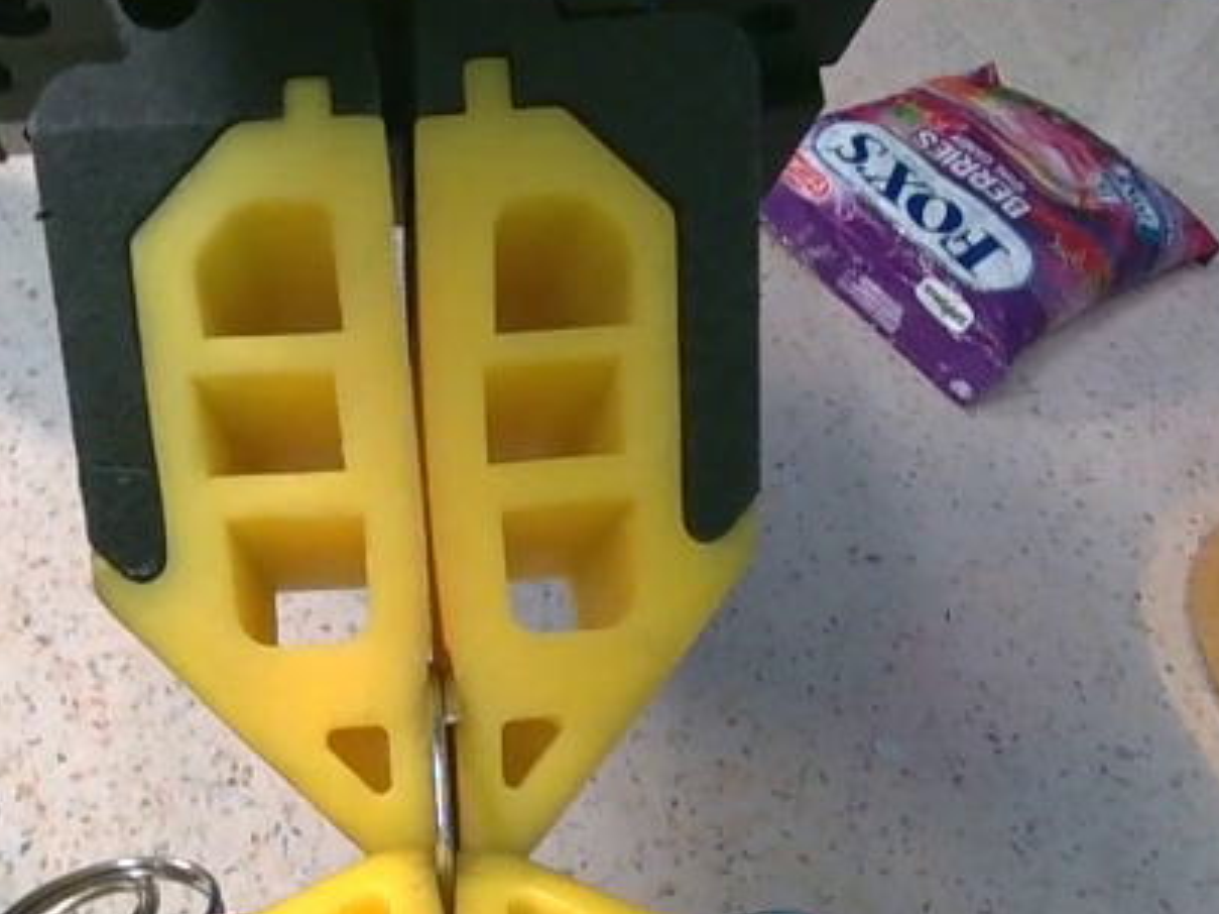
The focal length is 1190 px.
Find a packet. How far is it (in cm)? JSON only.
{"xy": [954, 207], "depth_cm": 43.4}
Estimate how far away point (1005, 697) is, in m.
0.336
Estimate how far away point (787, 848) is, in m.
0.298
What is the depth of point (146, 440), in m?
0.090
